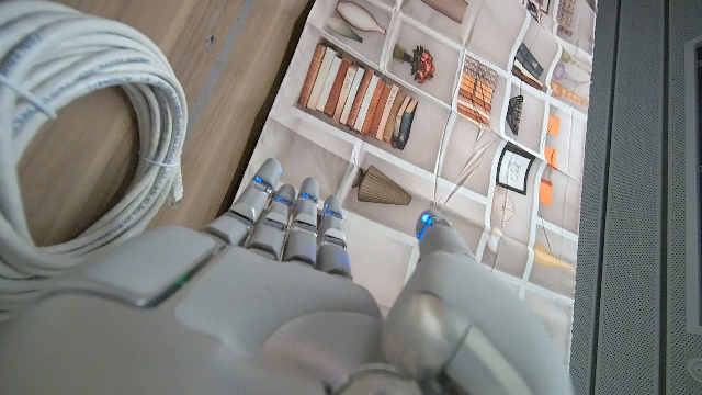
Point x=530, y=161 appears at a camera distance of 64.5 centimeters.
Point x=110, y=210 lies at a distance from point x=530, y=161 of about 81.8 centimeters.
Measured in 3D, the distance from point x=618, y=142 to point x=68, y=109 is 178.0 centimeters.
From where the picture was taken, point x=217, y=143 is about 33.3 centimeters away.
